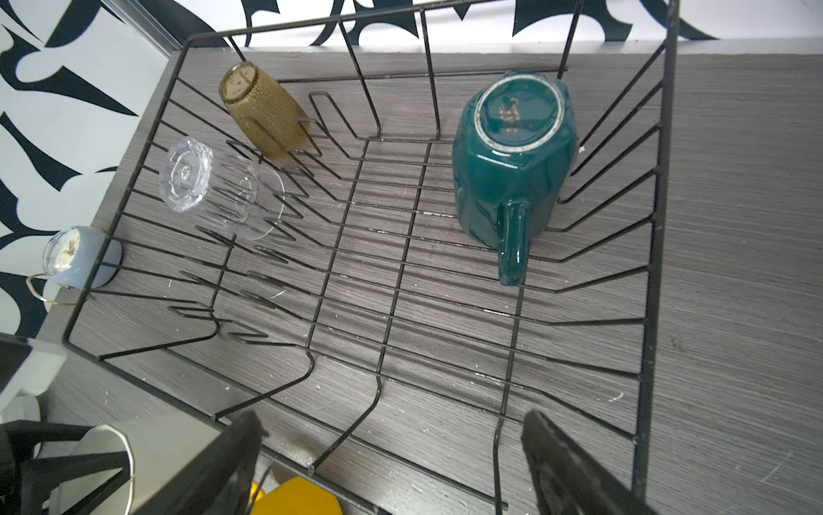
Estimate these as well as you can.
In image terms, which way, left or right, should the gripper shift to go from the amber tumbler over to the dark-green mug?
right

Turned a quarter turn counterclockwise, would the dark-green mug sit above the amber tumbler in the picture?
yes

